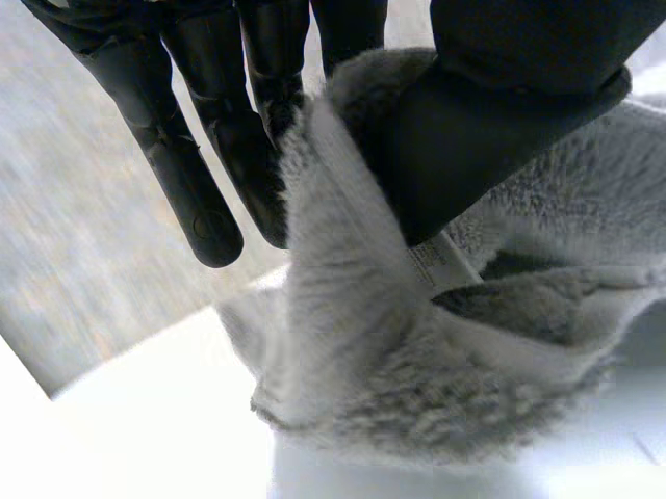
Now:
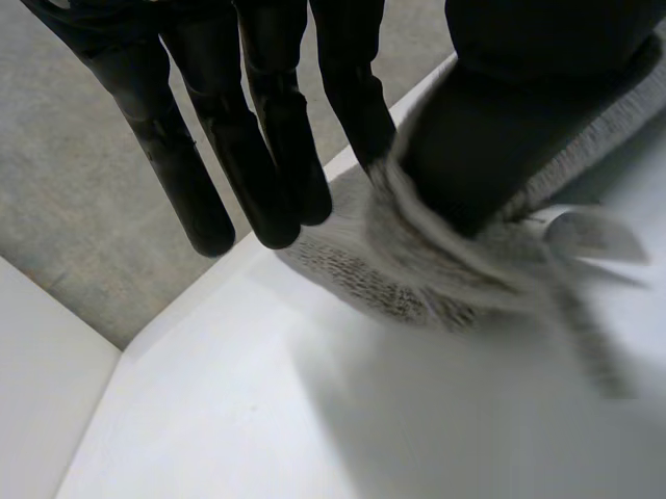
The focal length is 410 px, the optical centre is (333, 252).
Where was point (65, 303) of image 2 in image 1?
[2, 330]
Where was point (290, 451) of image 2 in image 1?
out of view
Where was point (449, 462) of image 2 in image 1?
out of view
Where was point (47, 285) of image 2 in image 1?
out of view
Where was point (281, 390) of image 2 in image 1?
out of view
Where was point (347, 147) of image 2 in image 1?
hidden
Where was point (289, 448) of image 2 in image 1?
out of view
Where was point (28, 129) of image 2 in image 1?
[24, 142]
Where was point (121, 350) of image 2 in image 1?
[48, 397]
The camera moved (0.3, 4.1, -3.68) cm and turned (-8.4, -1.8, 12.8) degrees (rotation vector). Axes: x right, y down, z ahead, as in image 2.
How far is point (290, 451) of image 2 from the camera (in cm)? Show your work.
Match in image 1: out of view, so can't triangulate
Depth by eye ~ 18.3 cm
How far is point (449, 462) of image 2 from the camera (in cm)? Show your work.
Match in image 1: out of view, so can't triangulate
Depth by eye ~ 13.5 cm
